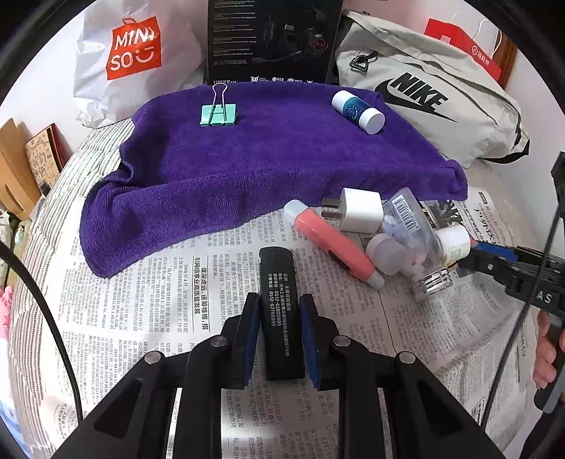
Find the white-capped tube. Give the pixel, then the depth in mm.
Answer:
(358, 111), 226 mm

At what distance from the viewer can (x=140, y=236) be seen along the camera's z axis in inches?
5.11

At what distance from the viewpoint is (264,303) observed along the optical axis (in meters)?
0.114

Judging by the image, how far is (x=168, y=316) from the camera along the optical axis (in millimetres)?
116

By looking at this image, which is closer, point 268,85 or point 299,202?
point 299,202

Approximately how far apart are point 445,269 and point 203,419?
0.512ft

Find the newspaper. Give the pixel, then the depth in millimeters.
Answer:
[148,317], 113 millimeters

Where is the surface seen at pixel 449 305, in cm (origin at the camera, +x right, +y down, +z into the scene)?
(14.0, 5.0, 13.2)

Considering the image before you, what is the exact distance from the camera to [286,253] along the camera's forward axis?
134 mm

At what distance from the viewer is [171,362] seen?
0.219 feet

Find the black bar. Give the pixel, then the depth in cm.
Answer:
(278,307), 11.2 cm

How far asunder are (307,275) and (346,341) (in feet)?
0.223

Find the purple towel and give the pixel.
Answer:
(268, 162)

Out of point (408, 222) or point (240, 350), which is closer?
point (240, 350)

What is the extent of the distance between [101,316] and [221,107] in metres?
0.241

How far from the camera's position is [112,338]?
0.327ft

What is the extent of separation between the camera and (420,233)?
126mm

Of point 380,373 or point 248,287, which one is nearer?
point 380,373

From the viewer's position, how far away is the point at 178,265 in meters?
0.134

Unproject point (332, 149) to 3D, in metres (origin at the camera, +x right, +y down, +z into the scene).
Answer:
(0.056, -0.101, 0.209)

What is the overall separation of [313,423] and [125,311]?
0.133 meters

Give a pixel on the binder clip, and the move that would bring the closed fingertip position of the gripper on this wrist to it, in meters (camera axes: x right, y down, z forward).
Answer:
(218,114), offset (-0.071, -0.187, 0.082)
